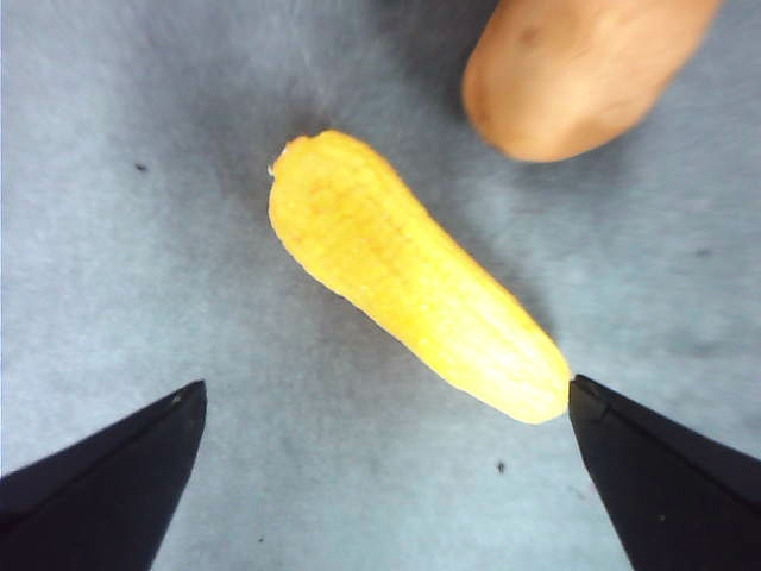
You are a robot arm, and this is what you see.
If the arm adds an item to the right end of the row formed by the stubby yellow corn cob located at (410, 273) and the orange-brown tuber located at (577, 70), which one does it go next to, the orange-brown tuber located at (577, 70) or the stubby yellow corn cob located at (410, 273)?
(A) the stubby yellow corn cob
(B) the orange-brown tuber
(B) the orange-brown tuber
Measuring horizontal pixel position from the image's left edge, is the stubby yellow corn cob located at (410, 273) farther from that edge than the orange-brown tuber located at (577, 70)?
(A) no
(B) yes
(A) no
